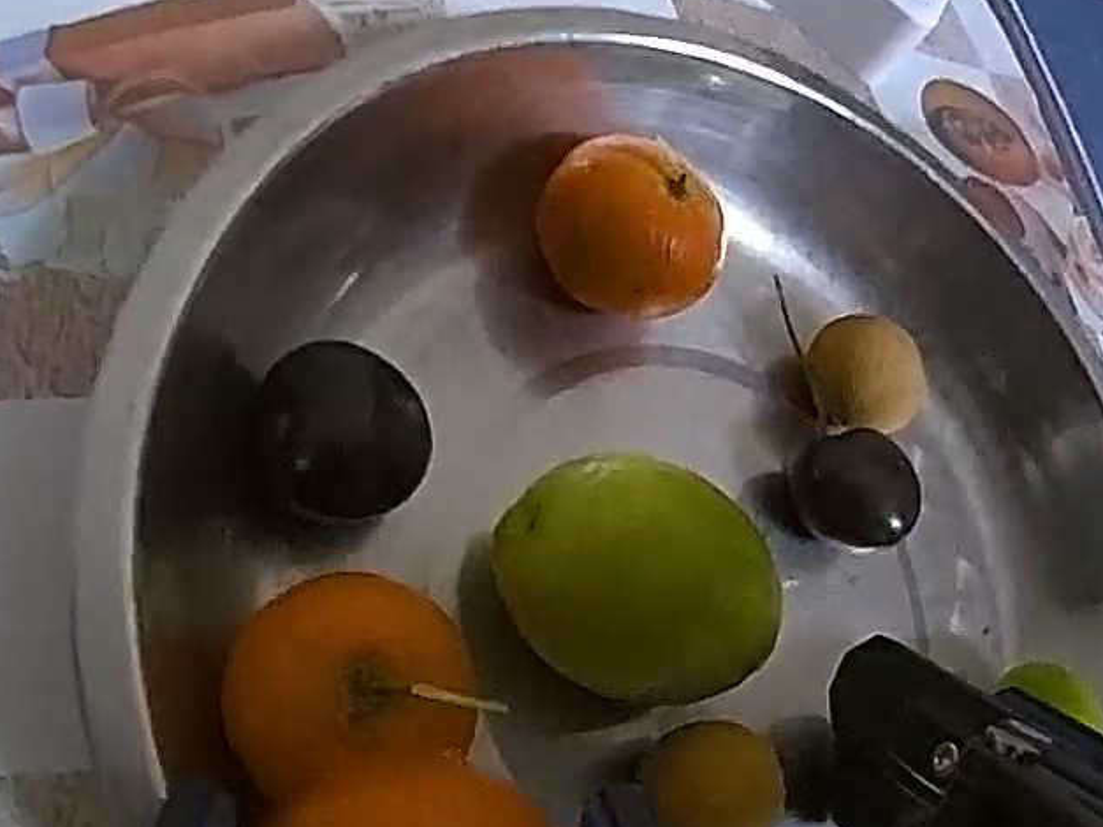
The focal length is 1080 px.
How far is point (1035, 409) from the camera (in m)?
0.227
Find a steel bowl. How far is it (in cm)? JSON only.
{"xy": [372, 212], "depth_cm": 19.0}
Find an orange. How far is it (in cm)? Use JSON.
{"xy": [625, 220], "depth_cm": 19.3}
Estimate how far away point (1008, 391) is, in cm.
23.0
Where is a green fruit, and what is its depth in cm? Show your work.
Pixel: (635, 578)
Endpoints: (552, 668), (726, 494)
Apparent span = sqrt((726 - 552)^2 + (668 - 494)^2) = 246 px
Real span: about 4.0 cm
Distance from the camera = focal length * real span / apparent span = 1080 * 4.0 / 246 = 17.6 cm
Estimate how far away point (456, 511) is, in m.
0.192
